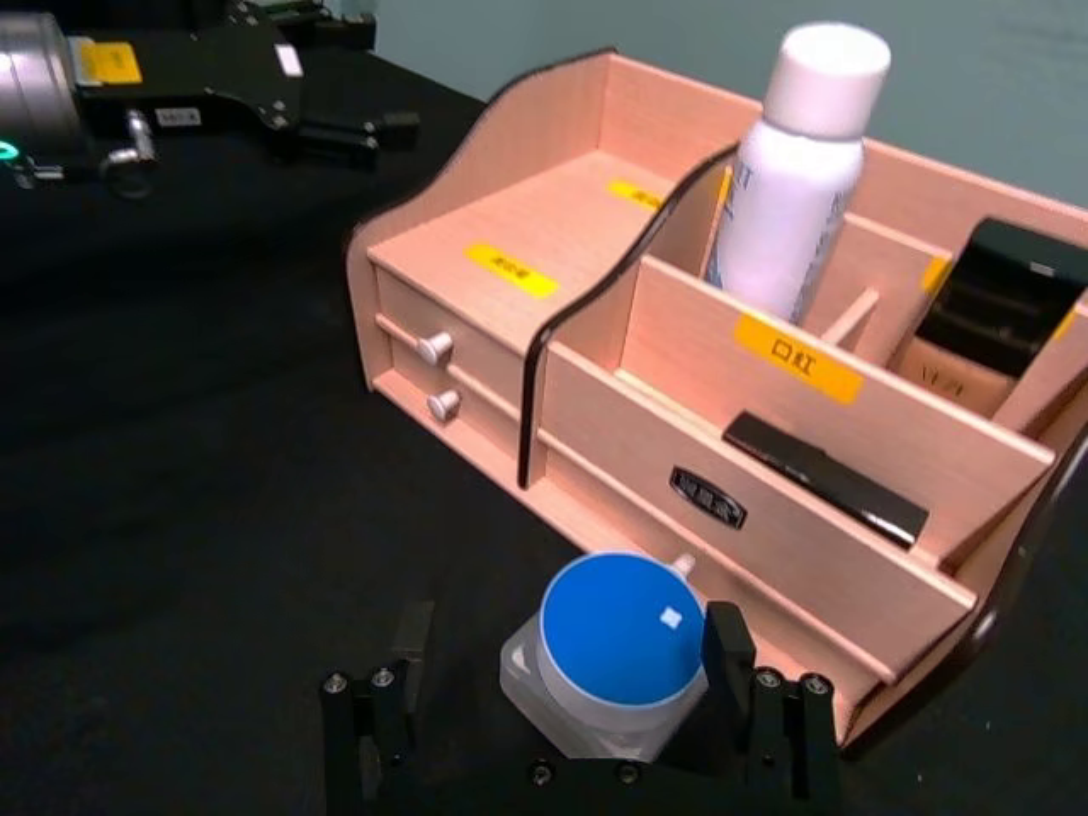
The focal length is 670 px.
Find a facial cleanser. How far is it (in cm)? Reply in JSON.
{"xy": [798, 170], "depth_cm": 22.7}
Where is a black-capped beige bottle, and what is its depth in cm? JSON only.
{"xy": [995, 306], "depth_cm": 22.2}
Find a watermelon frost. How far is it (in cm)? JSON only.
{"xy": [621, 631], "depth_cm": 21.3}
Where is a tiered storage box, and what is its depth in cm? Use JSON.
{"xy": [512, 223], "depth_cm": 33.2}
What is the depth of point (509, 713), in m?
0.243
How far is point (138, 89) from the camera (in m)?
0.296
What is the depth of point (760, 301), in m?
0.265
